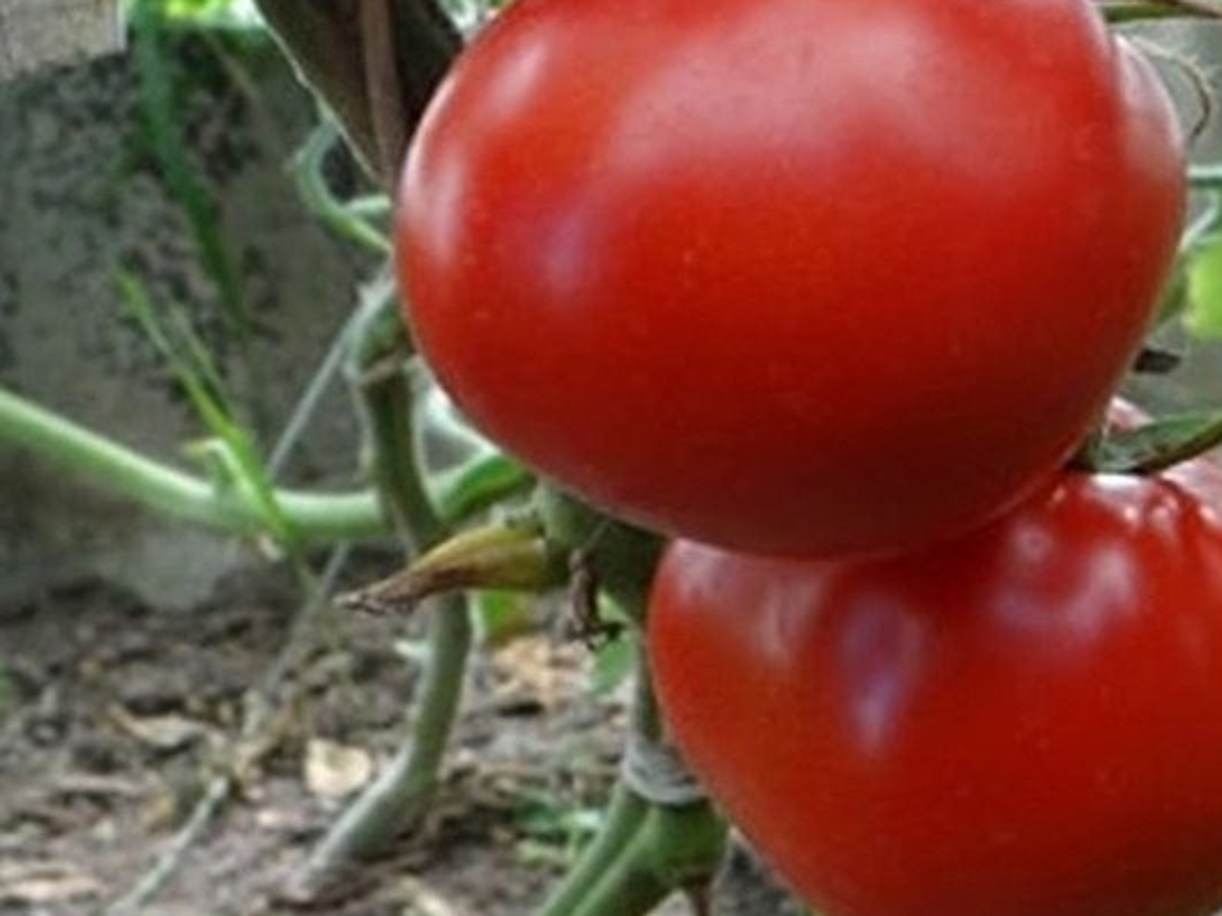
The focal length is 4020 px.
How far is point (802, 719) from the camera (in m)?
0.41
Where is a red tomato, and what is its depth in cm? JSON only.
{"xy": [790, 215], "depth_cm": 36.4}
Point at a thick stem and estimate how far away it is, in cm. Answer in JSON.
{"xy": [445, 611], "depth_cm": 81.2}
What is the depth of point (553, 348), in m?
0.37
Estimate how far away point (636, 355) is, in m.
0.37
